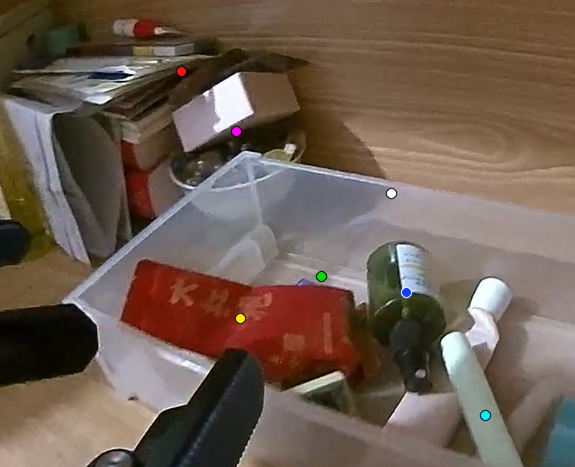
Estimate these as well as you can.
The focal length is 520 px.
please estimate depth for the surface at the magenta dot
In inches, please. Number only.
15.3
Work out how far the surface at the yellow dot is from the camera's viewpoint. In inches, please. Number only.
10.9
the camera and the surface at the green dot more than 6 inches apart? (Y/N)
Y.
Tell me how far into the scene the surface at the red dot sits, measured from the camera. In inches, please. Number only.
15.4
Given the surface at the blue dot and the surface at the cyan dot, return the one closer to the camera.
surface at the cyan dot
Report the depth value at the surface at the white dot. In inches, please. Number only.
11.8
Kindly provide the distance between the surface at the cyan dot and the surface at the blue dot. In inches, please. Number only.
3.1
